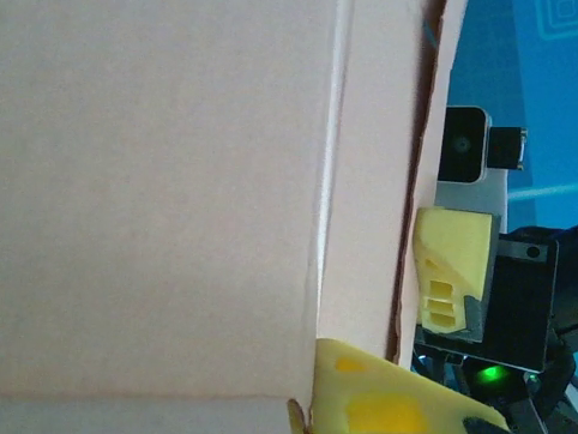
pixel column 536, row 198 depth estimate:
61.4 centimeters.
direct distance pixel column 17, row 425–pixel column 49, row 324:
1.1 centimeters.
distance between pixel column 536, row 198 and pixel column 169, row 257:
64.9 centimeters.
